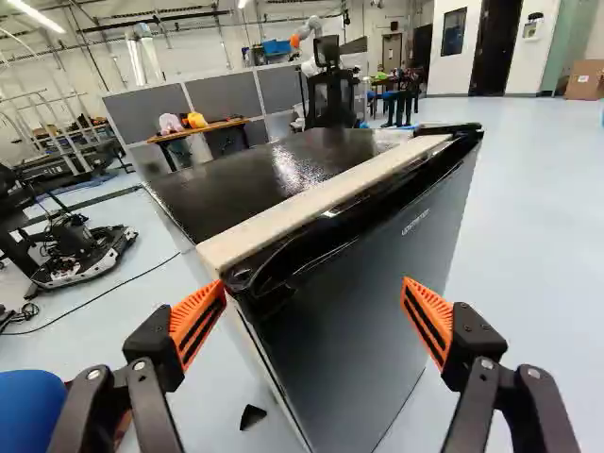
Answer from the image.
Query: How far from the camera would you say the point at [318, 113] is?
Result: 1.81 meters
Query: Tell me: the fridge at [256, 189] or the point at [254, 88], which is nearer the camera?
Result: The fridge at [256, 189]
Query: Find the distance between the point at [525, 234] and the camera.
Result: 1.30 meters
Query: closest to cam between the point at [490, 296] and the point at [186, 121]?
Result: The point at [490, 296]
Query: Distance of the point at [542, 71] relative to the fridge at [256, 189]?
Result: 7.10 meters
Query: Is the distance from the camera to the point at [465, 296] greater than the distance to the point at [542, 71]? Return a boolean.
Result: False
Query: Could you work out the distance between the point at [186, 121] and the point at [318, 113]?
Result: 1.47 meters
